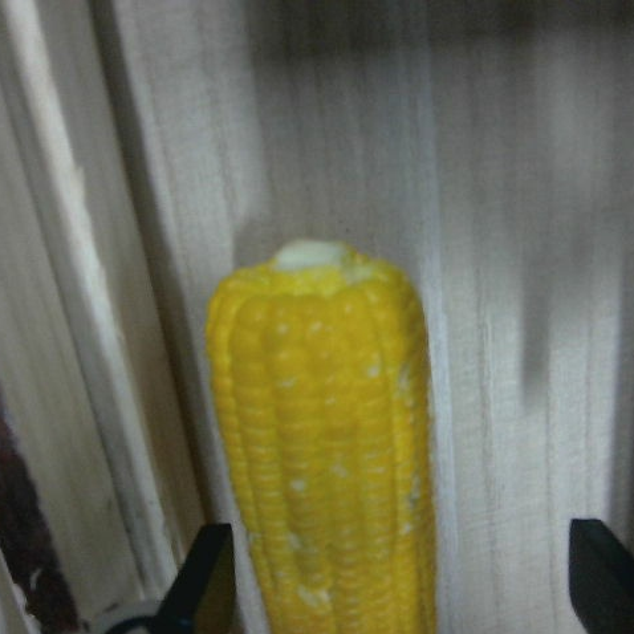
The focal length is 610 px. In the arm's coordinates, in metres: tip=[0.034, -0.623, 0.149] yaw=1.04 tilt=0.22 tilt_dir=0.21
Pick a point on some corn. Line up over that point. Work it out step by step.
Corn: pixel (326, 452)
Where the gripper would land: (397, 541)
Error right in the image ≈ -0.020 m
Error up in the image ≈ 0.037 m
Image right, in the arm's axes = (cos(yaw), sin(yaw)) = (cos(1.04), sin(1.04)) = (0.506, 0.862)
Image up, in the arm's axes = (-sin(yaw), cos(yaw)) = (-0.862, 0.506)
Move = error right × image right + error up × image up = -0.020 × (0.506, 0.862) + 0.037 × (-0.862, 0.506) = (-0.042, 0.001) m
New position = tip + move = (0.034, -0.623) + (-0.042, 0.001) = (-0.008, -0.622) m
Length of the move = √((-0.042)² + 0.001²) = 0.042 m
Lined up to begin with (within 0.02 m)? 0.042 ≥ 0.02, so no
